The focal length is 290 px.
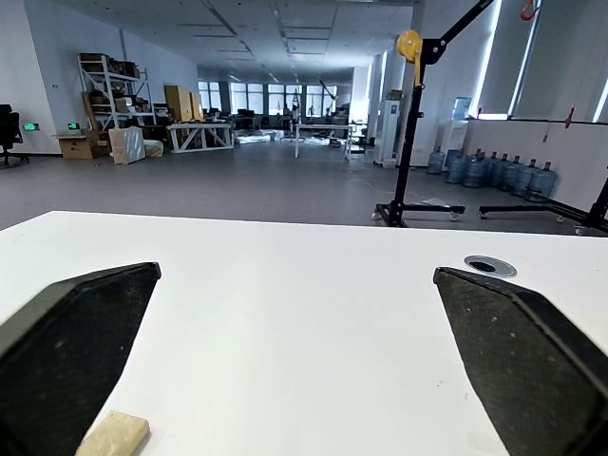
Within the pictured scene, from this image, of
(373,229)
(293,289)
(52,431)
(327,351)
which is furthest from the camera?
(373,229)

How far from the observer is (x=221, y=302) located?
11.27 inches

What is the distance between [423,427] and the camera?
0.178m

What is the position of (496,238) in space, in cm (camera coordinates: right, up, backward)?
(30.6, 1.6, -46.1)

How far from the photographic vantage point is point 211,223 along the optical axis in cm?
48.1

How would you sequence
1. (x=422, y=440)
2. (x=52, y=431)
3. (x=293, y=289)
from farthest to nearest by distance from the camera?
(x=293, y=289)
(x=422, y=440)
(x=52, y=431)

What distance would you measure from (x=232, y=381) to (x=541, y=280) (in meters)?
0.367

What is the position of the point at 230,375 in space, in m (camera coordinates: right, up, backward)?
(-0.053, -0.091, -0.209)

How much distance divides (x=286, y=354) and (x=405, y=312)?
0.415 feet

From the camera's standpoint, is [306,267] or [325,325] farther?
[306,267]

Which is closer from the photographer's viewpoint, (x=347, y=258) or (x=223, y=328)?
(x=223, y=328)

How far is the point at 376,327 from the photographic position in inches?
10.27

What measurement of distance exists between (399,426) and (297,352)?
0.086 metres

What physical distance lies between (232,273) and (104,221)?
0.289 meters

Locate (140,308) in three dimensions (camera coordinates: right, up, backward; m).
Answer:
(-0.050, -0.018, -0.089)

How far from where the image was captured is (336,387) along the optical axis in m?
0.203

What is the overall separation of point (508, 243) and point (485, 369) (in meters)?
0.457

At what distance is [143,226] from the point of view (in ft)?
1.521

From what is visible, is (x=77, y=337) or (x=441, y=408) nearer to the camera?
(x=77, y=337)

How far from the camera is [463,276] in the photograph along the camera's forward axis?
85 mm

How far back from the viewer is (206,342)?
0.775ft

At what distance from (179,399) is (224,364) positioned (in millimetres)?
37

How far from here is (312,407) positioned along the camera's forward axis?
0.620ft
